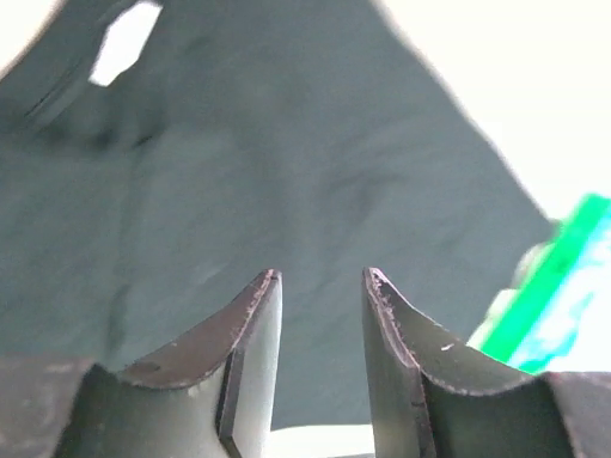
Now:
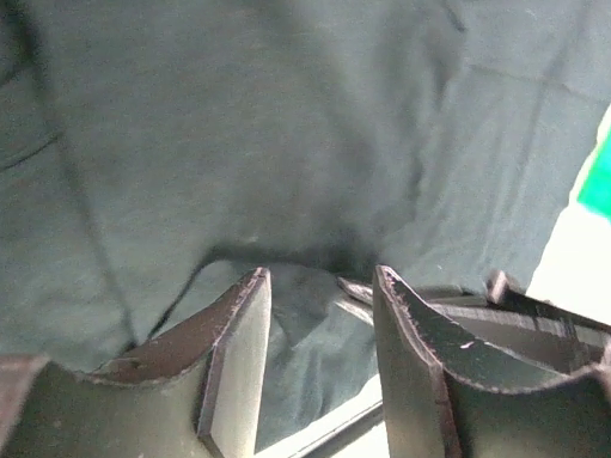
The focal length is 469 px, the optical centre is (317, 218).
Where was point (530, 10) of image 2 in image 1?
[432, 196]
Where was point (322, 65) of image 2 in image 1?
[281, 187]
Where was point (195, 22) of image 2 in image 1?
[220, 147]
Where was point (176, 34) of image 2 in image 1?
[209, 150]
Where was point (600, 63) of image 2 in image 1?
[495, 249]
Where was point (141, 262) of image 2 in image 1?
[144, 260]
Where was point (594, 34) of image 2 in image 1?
[488, 226]
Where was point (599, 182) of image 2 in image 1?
[493, 345]
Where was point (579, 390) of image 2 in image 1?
on the gripper
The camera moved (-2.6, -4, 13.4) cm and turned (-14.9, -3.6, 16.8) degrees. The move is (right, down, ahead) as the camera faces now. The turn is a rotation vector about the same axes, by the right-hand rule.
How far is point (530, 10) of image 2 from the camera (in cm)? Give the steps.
In image 1: (432, 196)
Lens distortion: small
Without the rotation = (432, 196) rotated by (14.9, 3.6, -16.8) degrees = (440, 29)
Disparity in x = 440 − 530 = -90 px
Pixels from centre = 440 − 317 = 123 px
Depth = (focal length × move right − pixels from centre × move ahead) ÷ disparity = (469 × (-2.6) − 123 × 13.4) ÷ (-90) = (-1219.4 − 1648.2) ÷ (-90) = -2867.6 ÷ (-90) = 31.9 cm
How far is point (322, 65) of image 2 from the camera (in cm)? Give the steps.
In image 1: (281, 187)
Lens distortion: small
Without the rotation = (281, 187) rotated by (14.9, 3.6, -16.8) degrees = (283, 70)
Disparity in x = 283 − 322 = -39 px
Pixels from centre = 283 − 317 = -34 px
Depth = (focal length × move right − pixels from centre × move ahead) ÷ disparity = (469 × (-2.6) − (-34) × 13.4) ÷ (-39) = (-1219.4 − (-455.6)) ÷ (-39) = -763.8 ÷ (-39) = 19.6 cm
